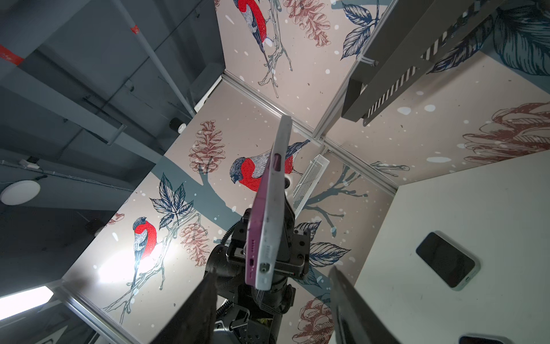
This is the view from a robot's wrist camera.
Q: how far is the cased phone away from the gripper tips
A) 33 millimeters
B) 131 millimeters
C) 66 millimeters
A: C
Q: Give the fingertip-relative position of the black slotted basket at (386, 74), gripper frame.
A) 183 millimeters left, 76 millimeters up, 287 millimeters forward
B) 183 millimeters left, 76 millimeters down, 287 millimeters forward
C) 183 millimeters right, 76 millimeters up, 287 millimeters forward
D) 183 millimeters right, 76 millimeters down, 287 millimeters forward
A: C
